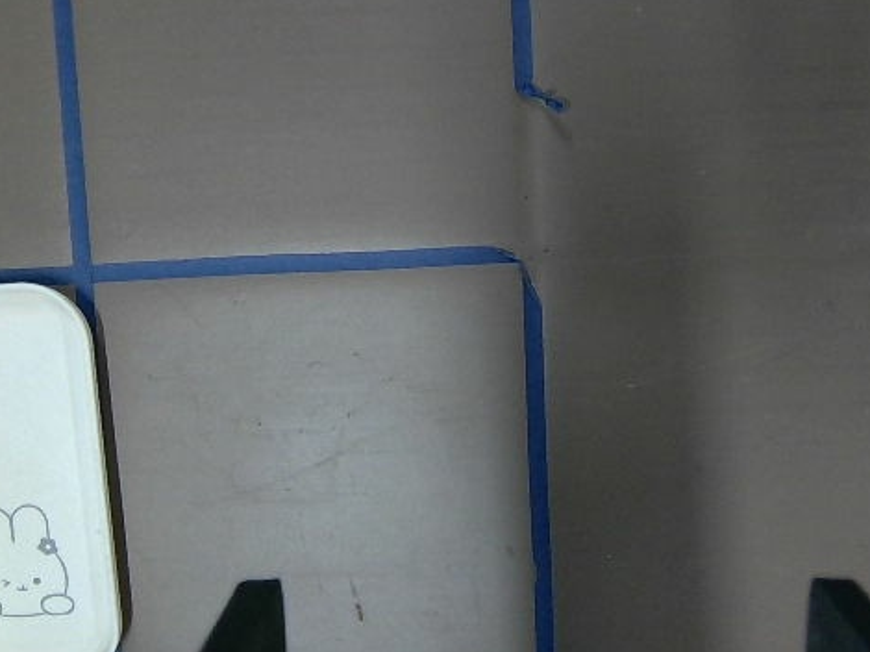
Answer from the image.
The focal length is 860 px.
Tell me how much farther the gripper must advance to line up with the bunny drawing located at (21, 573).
about 296 mm
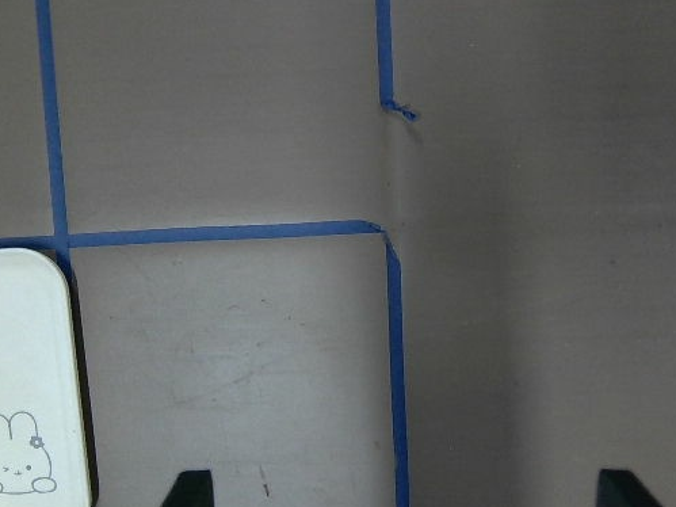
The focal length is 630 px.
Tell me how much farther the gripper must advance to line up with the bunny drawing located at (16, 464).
about 293 mm
